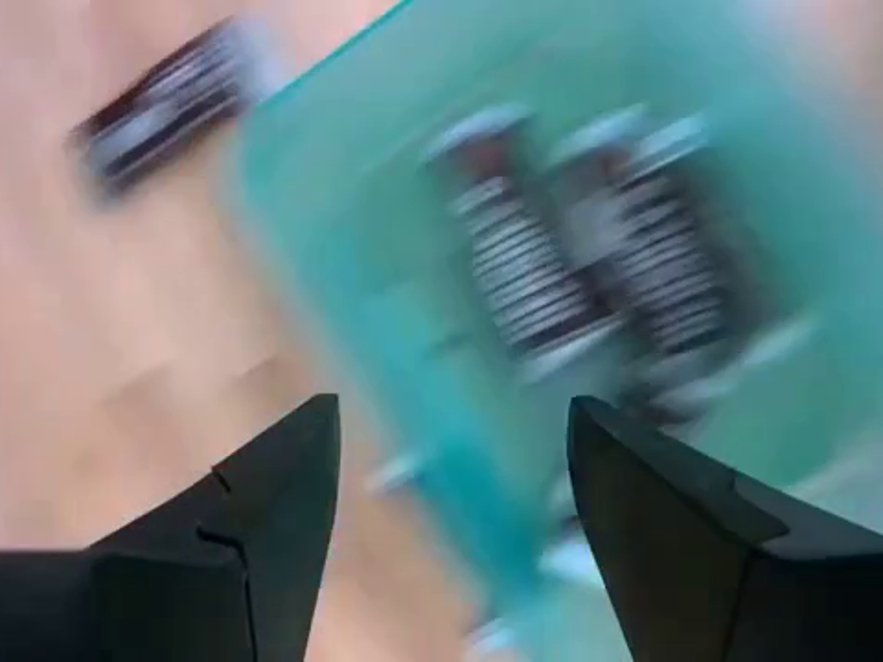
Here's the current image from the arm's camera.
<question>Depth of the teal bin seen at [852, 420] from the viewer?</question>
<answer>18.6 centimeters.</answer>
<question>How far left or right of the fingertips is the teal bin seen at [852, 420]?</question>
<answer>12.8 centimeters to the right, approximately.</answer>
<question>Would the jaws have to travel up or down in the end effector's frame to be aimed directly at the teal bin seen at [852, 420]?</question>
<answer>The gripper should go down.</answer>
